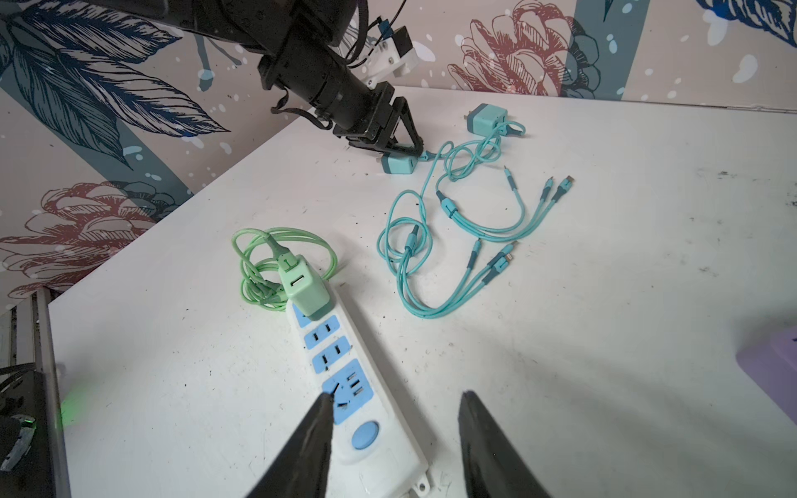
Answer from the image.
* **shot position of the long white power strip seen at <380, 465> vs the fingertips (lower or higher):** Lower.
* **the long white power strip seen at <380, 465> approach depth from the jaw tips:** 4.0 centimetres.
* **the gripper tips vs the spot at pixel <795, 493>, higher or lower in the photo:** Higher.
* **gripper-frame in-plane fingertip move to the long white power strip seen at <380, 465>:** Left 1.0 centimetres, then down 11.4 centimetres.
